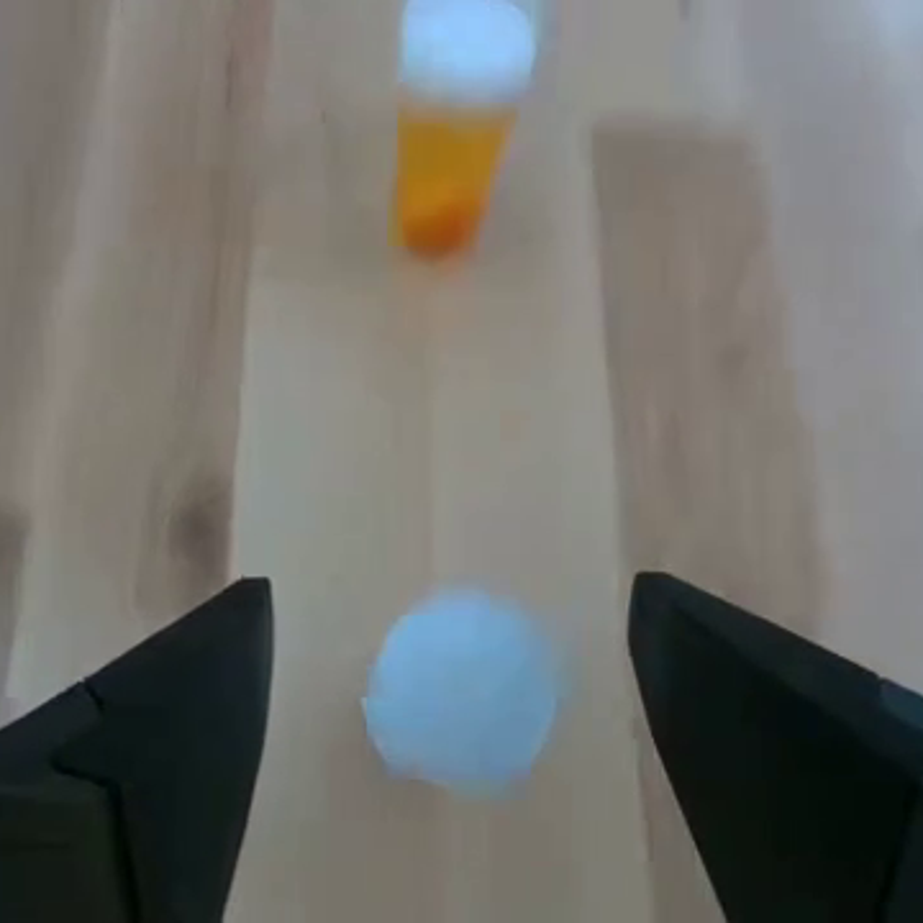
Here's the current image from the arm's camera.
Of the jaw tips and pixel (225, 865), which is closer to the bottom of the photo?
pixel (225, 865)
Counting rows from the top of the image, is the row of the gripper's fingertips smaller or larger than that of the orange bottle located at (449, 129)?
larger
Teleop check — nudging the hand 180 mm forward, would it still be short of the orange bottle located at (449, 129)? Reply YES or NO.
NO
